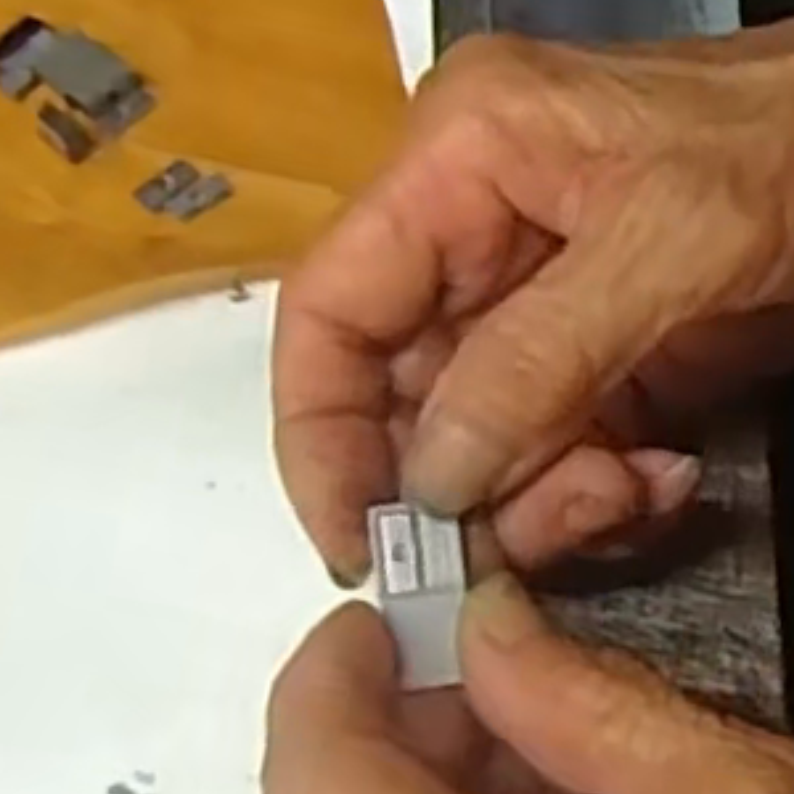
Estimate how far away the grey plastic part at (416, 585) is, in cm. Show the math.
Edge pixels: (405, 503), (421, 691)
Real span ≈ 2.8 cm
Span in the image = √((421 − 405)² + (691 − 503)²) = 189 px
Focal length ≈ 1530 px
Depth = focal length × real span ÷ span in the image = 1530 × 2.8 ÷ 189 = 22.7 cm
